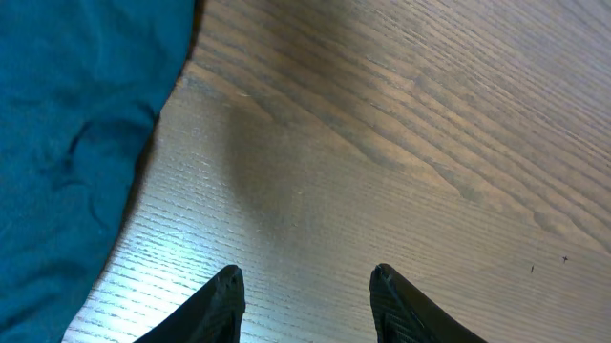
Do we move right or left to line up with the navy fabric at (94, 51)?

Left.

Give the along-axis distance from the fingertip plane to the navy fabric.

4.1 inches.

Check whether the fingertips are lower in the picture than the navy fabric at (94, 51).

Yes.

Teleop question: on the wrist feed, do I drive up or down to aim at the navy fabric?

Up.

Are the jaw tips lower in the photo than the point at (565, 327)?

No.

